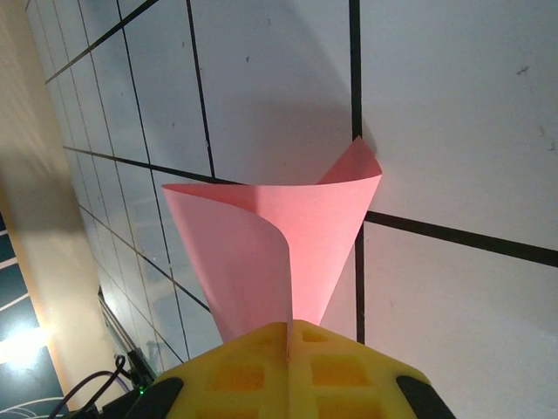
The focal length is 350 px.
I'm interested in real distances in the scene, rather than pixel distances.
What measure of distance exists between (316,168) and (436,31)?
0.190 feet

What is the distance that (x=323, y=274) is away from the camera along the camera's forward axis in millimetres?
128

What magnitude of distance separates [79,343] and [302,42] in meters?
0.803

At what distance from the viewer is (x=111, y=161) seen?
355 millimetres

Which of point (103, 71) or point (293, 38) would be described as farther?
point (103, 71)

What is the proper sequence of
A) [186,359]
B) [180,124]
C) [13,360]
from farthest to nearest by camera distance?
[13,360], [186,359], [180,124]

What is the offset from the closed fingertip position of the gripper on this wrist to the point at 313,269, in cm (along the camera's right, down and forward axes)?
(1.1, -1.4, 3.3)

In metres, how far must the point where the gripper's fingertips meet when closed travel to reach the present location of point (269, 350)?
0.020

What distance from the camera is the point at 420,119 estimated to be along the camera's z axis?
0.304ft

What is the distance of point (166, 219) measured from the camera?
27.2 cm

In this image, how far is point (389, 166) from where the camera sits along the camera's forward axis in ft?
0.341

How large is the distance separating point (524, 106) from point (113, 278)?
21.96 inches

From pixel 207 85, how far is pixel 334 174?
9.1 centimetres

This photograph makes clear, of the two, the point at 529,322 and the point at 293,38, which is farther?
the point at 293,38

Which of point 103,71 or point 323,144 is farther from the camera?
point 103,71

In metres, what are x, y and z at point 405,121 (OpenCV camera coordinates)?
(0.036, -0.026, 0.096)

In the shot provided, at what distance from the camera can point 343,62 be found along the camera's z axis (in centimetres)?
10.7

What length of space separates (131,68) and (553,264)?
0.867 feet

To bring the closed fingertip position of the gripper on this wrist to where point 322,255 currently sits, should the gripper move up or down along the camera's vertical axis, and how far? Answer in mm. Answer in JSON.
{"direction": "up", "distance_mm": 19}

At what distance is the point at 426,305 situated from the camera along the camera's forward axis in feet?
0.351

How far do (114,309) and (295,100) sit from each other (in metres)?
0.604

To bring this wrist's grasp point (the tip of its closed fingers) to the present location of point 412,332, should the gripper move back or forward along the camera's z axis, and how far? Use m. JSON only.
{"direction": "forward", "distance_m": 0.020}

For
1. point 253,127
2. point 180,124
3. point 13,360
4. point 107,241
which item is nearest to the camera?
point 253,127

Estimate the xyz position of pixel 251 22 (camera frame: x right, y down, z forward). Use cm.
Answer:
(-1.1, -7.5, 13.5)

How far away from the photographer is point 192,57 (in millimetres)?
176

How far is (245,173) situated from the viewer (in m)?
0.166

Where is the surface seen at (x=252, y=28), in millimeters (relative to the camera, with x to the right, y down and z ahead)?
(-10, -73, 135)
